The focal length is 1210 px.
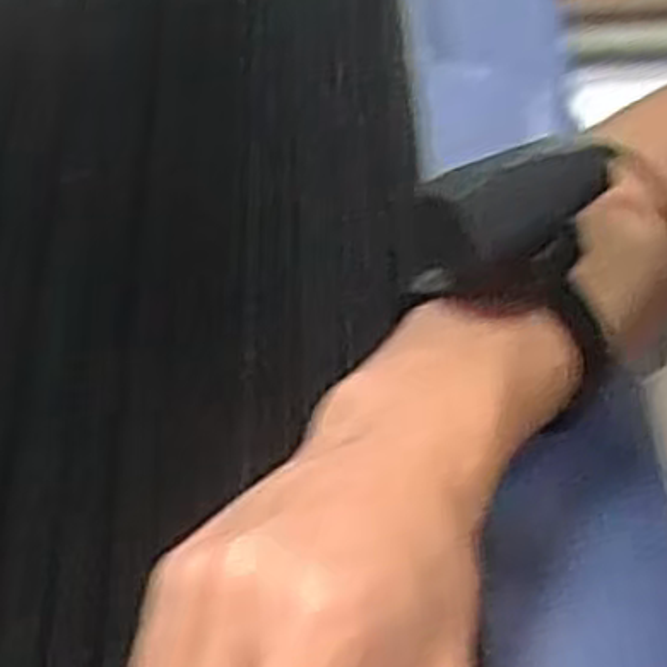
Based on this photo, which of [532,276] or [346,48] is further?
[346,48]

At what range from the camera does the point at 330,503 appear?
313mm

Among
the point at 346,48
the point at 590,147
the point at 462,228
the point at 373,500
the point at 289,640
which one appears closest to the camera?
the point at 289,640

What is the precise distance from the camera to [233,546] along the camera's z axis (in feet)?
0.964

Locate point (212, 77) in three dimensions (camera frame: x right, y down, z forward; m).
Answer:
(-0.060, -0.126, 0.599)

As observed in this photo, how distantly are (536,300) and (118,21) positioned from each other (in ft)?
1.082

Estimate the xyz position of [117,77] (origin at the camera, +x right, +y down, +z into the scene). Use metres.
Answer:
(-0.108, -0.128, 0.604)

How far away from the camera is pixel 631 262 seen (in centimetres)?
42.7

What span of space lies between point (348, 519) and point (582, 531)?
13.3cm

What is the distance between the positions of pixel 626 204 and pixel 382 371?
0.117 metres

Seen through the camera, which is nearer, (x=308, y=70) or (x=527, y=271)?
(x=527, y=271)

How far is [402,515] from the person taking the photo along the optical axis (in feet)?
1.017

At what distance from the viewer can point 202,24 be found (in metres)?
0.612

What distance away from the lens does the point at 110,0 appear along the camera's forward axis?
2.068 ft

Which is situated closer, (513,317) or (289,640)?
(289,640)

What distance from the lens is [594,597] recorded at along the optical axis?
1.349 feet

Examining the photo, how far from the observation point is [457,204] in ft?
1.185

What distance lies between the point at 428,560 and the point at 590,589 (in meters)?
0.123

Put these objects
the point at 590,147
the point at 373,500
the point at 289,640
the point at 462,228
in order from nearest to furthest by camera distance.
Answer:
1. the point at 289,640
2. the point at 373,500
3. the point at 462,228
4. the point at 590,147

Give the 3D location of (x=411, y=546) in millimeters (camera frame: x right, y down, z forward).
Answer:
(20, 54, 304)

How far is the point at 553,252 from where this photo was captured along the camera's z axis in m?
0.382

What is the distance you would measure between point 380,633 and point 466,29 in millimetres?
414
